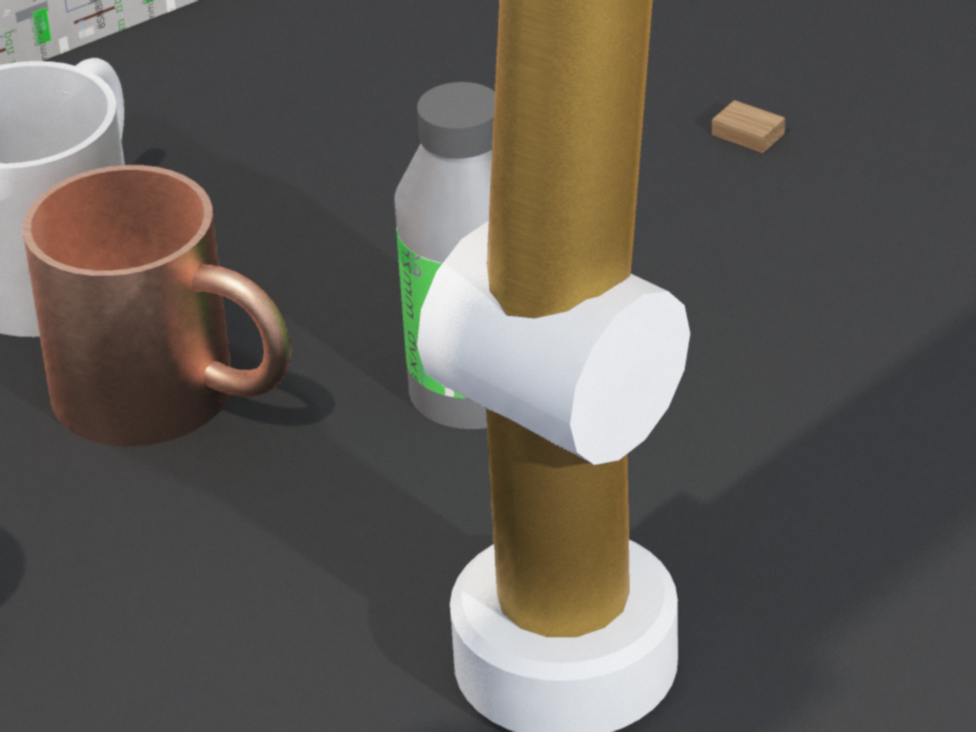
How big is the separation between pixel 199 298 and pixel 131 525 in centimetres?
8.7

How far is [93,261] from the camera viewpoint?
1.204m

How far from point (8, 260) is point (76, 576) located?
0.152m

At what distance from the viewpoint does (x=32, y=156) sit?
1269 millimetres

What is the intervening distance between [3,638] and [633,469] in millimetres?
238

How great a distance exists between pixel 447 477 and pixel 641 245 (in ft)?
0.528

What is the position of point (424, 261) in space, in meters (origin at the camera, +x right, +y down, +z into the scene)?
(-0.023, -0.038, 1.136)

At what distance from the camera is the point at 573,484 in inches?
39.17

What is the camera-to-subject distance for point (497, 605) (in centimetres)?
105.0

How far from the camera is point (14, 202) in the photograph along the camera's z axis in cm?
119.6

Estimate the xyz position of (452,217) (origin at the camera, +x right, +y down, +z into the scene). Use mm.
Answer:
(-13, -53, 1123)

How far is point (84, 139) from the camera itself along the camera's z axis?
1258 mm

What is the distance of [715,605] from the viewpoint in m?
1.096

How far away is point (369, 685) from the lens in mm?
1072

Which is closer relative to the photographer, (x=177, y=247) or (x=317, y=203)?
(x=177, y=247)

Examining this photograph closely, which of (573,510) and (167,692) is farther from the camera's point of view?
(167,692)

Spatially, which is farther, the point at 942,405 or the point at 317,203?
the point at 317,203
